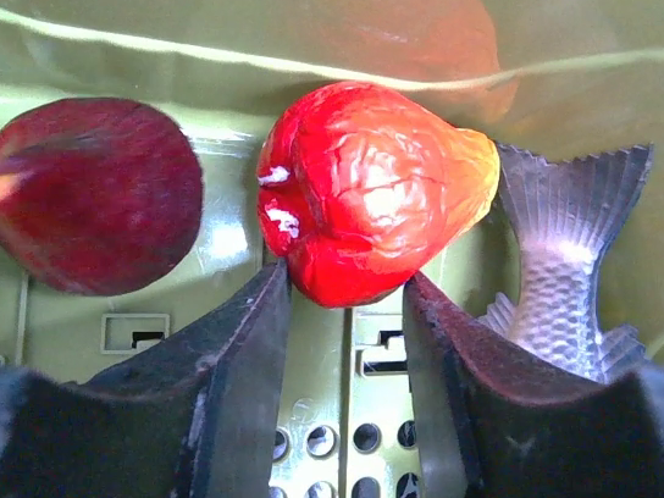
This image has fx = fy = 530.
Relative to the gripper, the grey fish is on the right.
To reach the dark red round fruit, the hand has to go left.
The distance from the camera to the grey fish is 16cm.
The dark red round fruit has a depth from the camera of 12cm.
